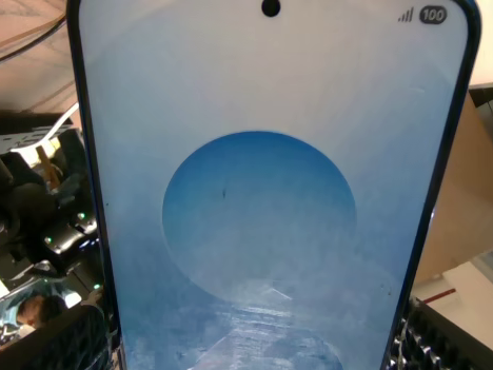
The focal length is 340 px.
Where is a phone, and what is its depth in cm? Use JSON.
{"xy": [271, 106], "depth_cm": 6.8}
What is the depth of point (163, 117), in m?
0.070
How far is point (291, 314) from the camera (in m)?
0.089
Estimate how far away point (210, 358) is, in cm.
9.4
